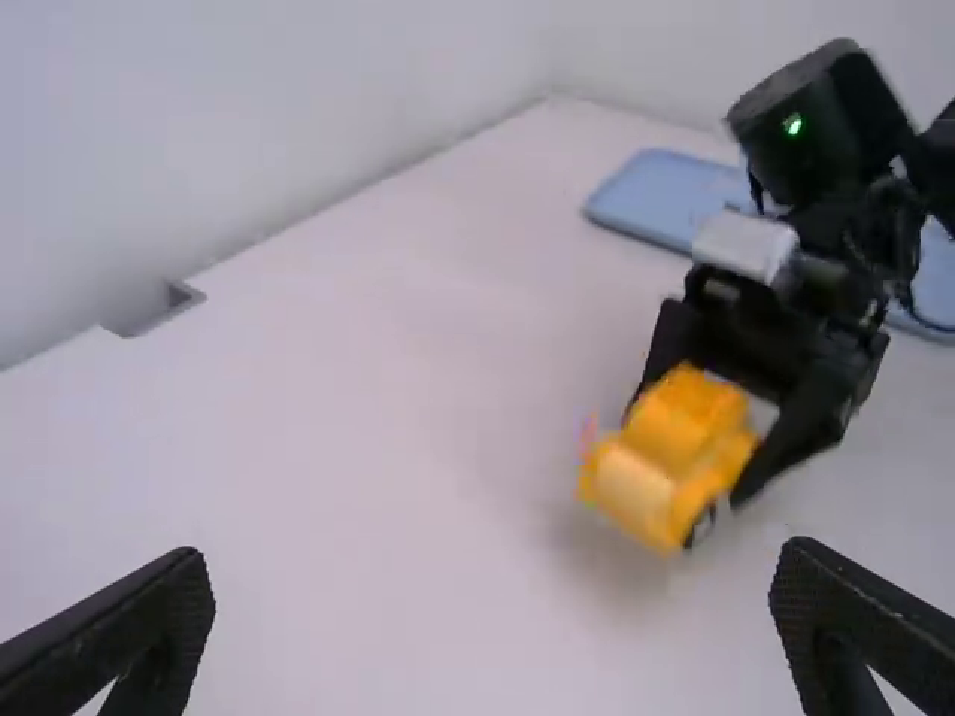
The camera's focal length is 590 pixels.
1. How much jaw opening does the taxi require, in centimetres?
approx. 5.8cm
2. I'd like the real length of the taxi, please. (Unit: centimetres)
approx. 8.4cm
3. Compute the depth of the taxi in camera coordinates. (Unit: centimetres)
approx. 25.5cm
